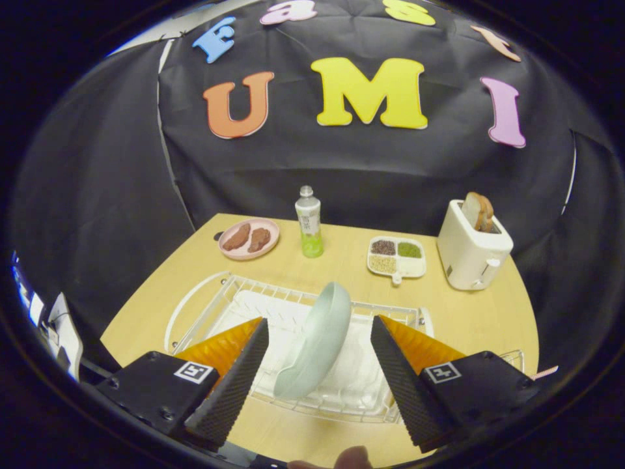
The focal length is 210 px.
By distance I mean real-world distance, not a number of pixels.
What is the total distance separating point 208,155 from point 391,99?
2.342ft

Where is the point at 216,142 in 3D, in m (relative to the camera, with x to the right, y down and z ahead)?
(-0.382, -0.413, 0.687)

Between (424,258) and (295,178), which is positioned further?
(295,178)

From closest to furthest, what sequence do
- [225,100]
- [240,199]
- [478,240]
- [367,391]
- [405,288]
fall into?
[367,391], [478,240], [405,288], [225,100], [240,199]

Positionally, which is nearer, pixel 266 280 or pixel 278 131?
pixel 266 280

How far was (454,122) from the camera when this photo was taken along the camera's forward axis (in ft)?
1.432

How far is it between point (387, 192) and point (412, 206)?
10.4cm

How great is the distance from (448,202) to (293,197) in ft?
1.822

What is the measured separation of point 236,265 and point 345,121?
23.31 inches

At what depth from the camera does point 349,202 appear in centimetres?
71.8

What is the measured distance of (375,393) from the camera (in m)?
0.227

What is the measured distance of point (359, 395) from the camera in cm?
22.9

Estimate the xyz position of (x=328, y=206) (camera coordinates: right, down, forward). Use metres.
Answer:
(0.057, -0.117, 0.749)

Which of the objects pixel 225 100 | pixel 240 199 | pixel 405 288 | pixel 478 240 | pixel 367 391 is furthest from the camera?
pixel 240 199

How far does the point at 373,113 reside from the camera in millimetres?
512

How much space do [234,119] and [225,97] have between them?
0.400 feet

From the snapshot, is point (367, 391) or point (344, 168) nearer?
point (367, 391)

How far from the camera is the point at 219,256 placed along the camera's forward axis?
0.607 m

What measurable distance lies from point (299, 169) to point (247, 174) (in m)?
0.217

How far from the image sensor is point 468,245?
1.193 ft

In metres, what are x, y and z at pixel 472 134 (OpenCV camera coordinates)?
(0.496, -0.370, 0.433)

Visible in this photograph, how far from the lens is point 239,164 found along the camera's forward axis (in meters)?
0.730

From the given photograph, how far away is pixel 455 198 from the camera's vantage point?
0.585 m
